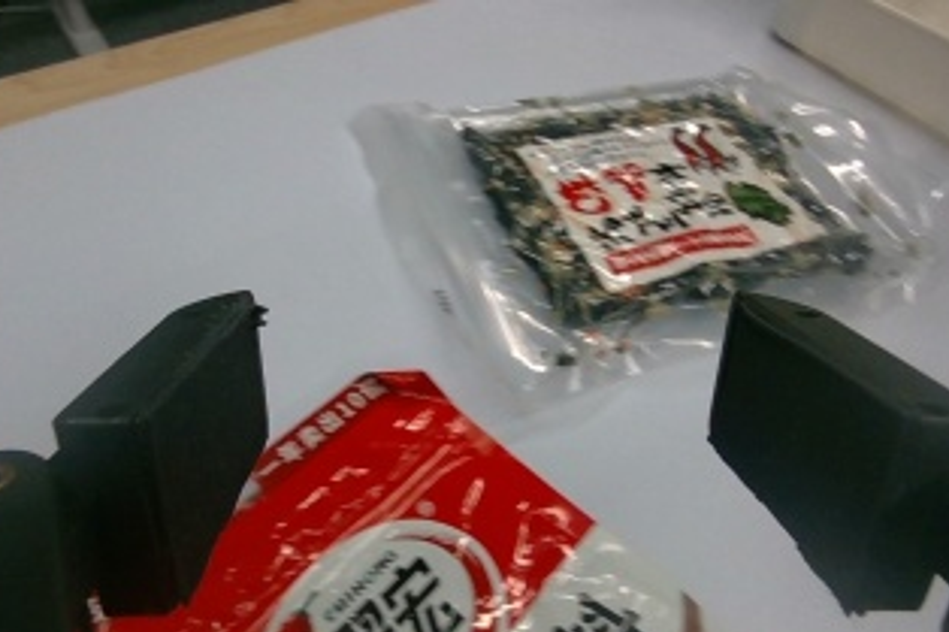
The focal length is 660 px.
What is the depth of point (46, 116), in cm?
33.5
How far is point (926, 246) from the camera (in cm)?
30.9
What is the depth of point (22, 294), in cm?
26.8
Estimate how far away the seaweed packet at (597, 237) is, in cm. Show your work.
True size ~ 25.8 cm
Edge pixels: (406, 257), (930, 204)
Size in the image = sqrt((930 - 406)**2 + (257 - 204)**2) = 527 px
Distance from the camera = focal length * true size / size in the image = 660 * 25.8 / 527 = 32.3 cm
